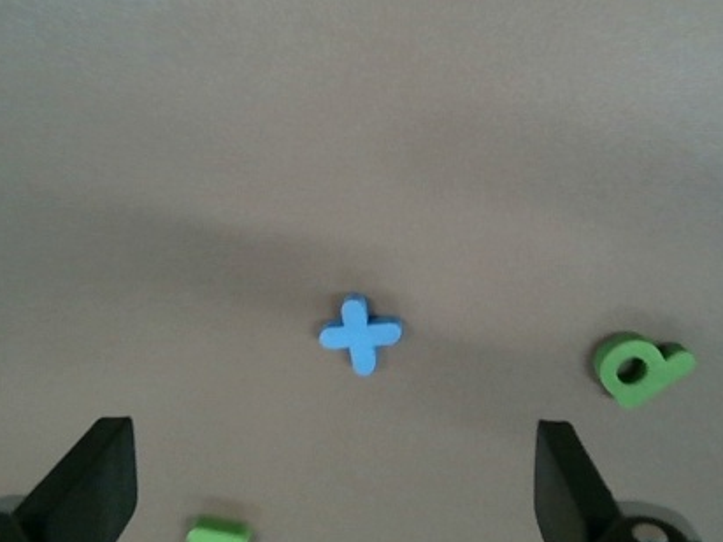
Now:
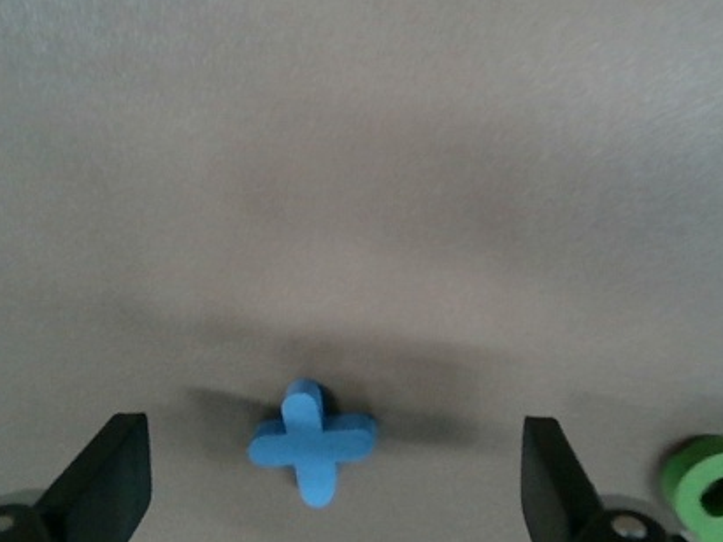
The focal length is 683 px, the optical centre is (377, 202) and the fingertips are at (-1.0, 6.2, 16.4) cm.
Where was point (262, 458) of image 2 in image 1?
[328, 343]
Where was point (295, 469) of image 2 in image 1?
[350, 350]
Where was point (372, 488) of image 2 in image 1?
[400, 362]
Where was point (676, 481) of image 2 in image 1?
[601, 360]
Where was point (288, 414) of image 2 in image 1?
[345, 314]
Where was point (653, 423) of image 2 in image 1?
[587, 323]
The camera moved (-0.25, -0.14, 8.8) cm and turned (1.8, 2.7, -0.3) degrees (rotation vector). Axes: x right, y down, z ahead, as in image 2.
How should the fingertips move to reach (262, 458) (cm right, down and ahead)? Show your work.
Same point in image 1: (328, 343)
Lens distortion: small
Without the rotation = (328, 343) rotated by (-1.8, -2.7, 0.3) degrees = (294, 366)
Shift in y = 366 - 458 = -92 px
Pixels from centre = 366 - 202 = 164 px
Depth = (focal length * move down - pixels from centre * move ahead) / shift = (683 * (-0.14) - 164 * 8.8) / (-92) = (-95.62 - 1443.2) / (-92) = -1538.82 / (-92) = 16.7 cm
Right of the camera = (x - centre x) * depth / focal length = (262 - 377) * 16.7 / 683 = -2.8 cm
Down from the camera = (y - centre y) * depth / focal length = (458 - 202) * 16.7 / 683 = 6.3 cm
Offset = (right, down, depth) - fingertips = (-2.8, 6.3, 16.7) - (-1.0, 6.2, 16.4) = (-1.8, 0.1, 0.3) cm
Would the fingertips close on that exact spot? yes
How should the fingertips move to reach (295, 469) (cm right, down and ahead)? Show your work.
Same point in image 1: (350, 350)
Lens distortion: small
Without the rotation = (350, 350) rotated by (-1.8, -2.7, 0.3) degrees = (317, 373)
Shift in y = 373 - 469 = -96 px
Pixels from centre = 373 - 202 = 171 px
Depth = (focal length * move down - pixels from centre * move ahead) / shift = (683 * (-0.14) - 171 * 8.8) / (-96) = (-95.62 - 1504.8) / (-96) = -1600.42 / (-96) = 16.7 cm
Right of the camera = (x - centre x) * depth / focal length = (295 - 377) * 16.7 / 683 = -2.0 cm
Down from the camera = (y - centre y) * depth / focal length = (469 - 202) * 16.7 / 683 = 6.5 cm
Offset = (right, down, depth) - fingertips = (-2.0, 6.5, 16.7) - (-1.0, 6.2, 16.4) = (-1.0, 0.3, 0.3) cm
Would the fingertips close on that exact spot? yes
